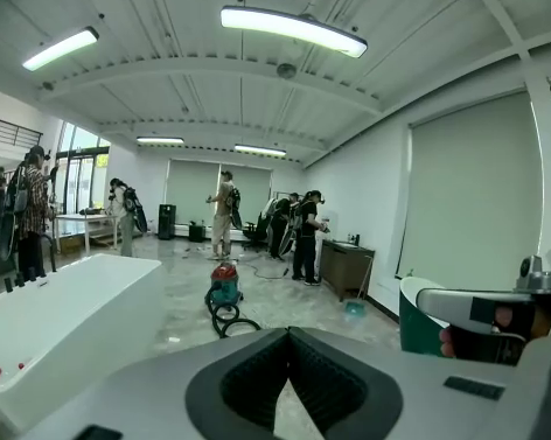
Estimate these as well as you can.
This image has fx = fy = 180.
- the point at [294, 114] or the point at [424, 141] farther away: The point at [294, 114].
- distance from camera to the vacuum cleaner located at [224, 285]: 6 feet.
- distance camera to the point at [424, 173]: 6 feet.
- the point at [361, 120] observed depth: 10 feet.
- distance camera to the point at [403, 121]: 7 feet.
